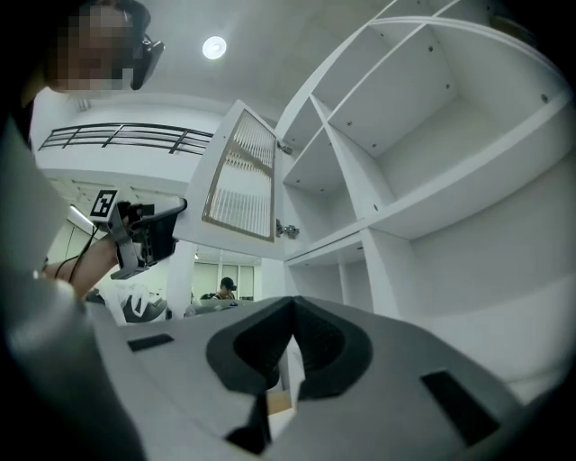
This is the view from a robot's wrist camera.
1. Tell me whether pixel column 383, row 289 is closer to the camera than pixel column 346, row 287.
yes
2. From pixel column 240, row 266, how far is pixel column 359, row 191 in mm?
6222
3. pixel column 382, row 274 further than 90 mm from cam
yes
